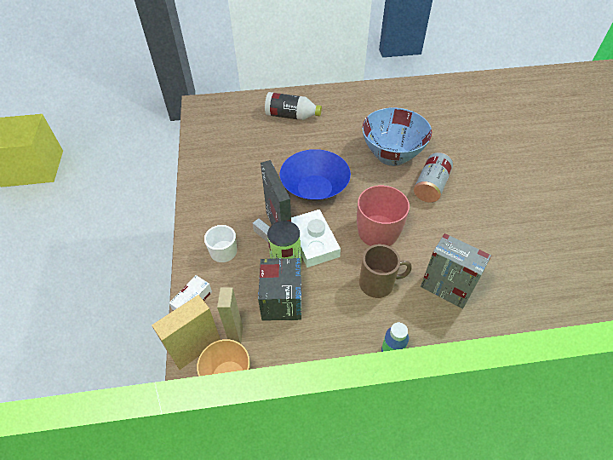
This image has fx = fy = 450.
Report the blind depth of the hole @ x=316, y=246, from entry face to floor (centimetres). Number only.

0.5

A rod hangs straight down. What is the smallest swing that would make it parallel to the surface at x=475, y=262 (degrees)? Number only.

90

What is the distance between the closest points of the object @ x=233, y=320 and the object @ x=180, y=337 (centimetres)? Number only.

1.8

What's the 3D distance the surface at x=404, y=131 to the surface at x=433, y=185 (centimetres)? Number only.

23.1

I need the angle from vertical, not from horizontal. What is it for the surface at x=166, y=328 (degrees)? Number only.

90

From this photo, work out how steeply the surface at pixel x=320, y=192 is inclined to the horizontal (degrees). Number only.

0

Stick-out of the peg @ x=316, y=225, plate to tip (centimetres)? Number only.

1.7

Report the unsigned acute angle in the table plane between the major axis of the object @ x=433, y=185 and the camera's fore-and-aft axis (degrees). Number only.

27

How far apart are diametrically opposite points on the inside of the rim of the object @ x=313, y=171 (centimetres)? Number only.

17.1

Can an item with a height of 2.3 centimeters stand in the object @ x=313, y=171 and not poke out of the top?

yes

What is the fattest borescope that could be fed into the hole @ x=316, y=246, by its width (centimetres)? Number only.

3.6

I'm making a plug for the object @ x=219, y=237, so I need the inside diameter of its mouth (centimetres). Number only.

6.1

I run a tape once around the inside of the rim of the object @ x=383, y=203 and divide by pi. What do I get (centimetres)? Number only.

10.7

